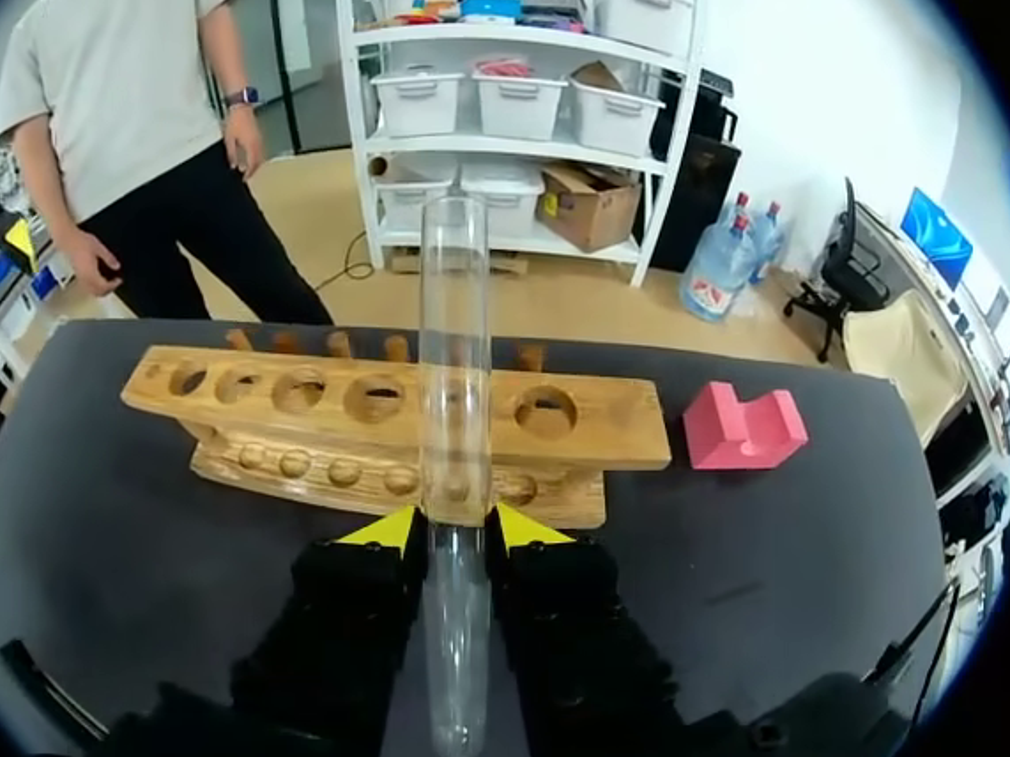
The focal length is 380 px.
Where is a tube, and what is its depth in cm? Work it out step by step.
Location: (453, 351)
Edges: (423, 478), (490, 478)
Span in the image = 490 - 423 = 67 px
Real span ≈ 1.9 cm
Distance = focal length * real span / span in the image = 380 * 1.9 / 67 = 10.8 cm
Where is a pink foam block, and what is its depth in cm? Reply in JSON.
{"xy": [729, 434], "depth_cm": 17.1}
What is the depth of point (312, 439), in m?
0.12
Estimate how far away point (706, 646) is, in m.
0.13
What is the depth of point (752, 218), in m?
1.35
